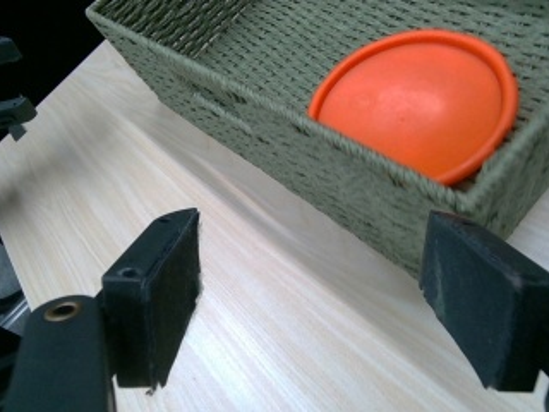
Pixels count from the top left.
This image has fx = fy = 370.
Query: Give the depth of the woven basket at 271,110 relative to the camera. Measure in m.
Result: 0.193
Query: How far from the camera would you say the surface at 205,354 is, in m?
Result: 0.275
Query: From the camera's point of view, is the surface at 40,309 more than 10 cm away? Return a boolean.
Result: False
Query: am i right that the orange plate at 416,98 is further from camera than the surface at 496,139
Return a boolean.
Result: True
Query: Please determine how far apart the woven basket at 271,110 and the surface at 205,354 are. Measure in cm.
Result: 18.6
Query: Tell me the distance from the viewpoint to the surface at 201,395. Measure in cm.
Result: 26.2
